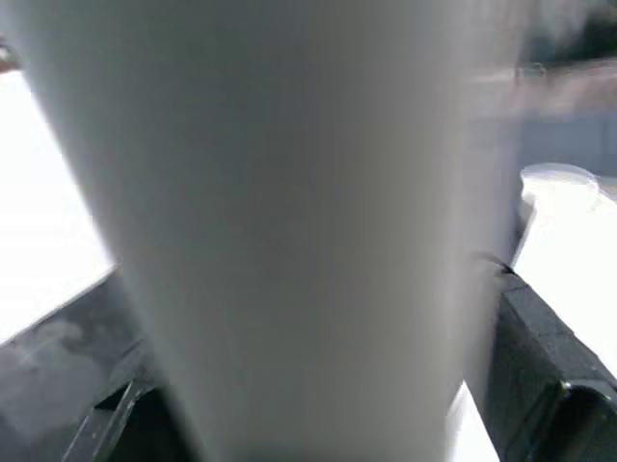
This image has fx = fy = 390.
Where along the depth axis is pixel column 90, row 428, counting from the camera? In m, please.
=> 0.060
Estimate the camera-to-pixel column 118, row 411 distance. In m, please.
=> 0.060
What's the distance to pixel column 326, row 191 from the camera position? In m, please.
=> 0.049
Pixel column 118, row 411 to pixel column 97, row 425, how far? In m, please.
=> 0.004
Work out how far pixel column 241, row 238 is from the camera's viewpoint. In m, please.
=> 0.053
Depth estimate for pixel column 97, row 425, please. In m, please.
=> 0.060
